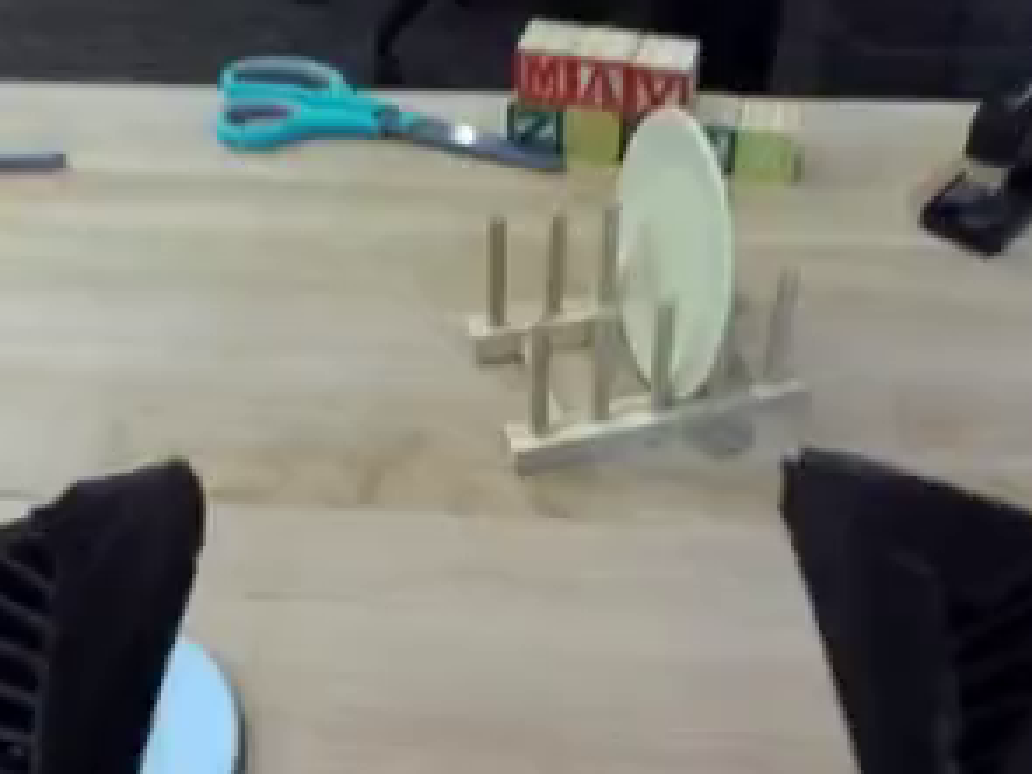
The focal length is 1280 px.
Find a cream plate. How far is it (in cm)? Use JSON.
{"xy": [673, 229], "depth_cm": 50.8}
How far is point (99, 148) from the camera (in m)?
0.70
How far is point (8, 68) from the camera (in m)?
2.55
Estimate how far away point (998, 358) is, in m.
0.56
